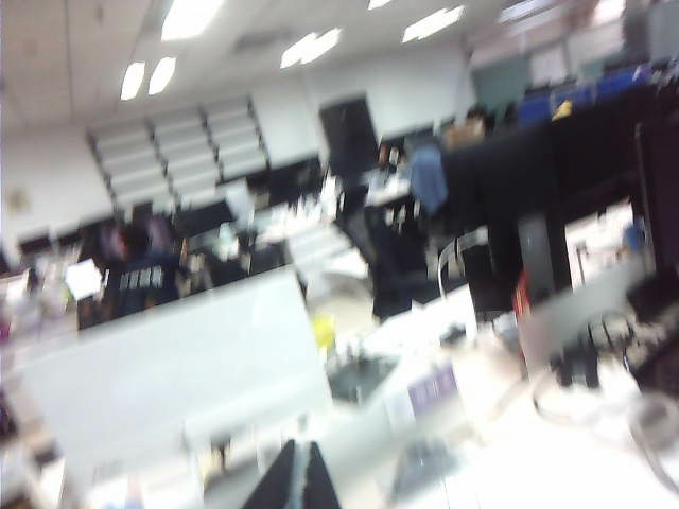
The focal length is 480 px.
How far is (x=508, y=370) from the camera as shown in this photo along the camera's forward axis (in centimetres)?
124.7

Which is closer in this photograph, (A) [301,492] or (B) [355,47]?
(A) [301,492]

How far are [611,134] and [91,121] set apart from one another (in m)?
5.378

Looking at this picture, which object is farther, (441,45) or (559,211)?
(441,45)

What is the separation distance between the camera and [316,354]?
103.6 centimetres

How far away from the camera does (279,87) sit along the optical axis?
5.686 metres

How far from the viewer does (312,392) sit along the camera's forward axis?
3.424 ft

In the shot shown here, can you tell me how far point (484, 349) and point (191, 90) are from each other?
16.714 ft

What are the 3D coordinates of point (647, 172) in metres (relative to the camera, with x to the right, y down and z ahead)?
(0.745, -0.209, 1.206)

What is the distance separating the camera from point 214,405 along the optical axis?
97.6cm

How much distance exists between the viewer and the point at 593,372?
3.601 feet

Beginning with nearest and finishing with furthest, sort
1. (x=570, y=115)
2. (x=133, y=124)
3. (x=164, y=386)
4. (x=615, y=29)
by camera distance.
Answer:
1. (x=164, y=386)
2. (x=570, y=115)
3. (x=615, y=29)
4. (x=133, y=124)

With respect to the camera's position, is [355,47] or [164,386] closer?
[164,386]

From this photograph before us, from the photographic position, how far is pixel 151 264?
10.903ft

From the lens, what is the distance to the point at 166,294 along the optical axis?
319.0cm

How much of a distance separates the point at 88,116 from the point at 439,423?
18.365ft

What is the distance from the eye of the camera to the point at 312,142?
5.901 metres

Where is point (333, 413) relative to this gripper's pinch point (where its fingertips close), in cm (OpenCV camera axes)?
(-2.3, 30.0, 94.1)

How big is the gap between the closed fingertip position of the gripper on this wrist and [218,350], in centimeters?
91.5

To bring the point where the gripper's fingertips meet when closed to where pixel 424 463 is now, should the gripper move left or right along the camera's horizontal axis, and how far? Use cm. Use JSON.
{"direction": "right", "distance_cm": 15.7}

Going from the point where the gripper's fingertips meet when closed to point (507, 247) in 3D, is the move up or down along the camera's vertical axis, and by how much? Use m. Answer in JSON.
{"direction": "up", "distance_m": 0.060}

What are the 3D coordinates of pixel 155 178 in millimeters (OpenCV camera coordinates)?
(-2213, -885, 5535)

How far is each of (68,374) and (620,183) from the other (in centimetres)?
149.6

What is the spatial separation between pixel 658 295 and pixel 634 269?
103 mm

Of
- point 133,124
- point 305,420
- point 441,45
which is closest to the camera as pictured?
point 305,420

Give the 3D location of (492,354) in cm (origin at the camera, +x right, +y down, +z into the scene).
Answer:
(40.1, 27.6, 134.4)

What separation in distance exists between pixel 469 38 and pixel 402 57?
2.641 feet
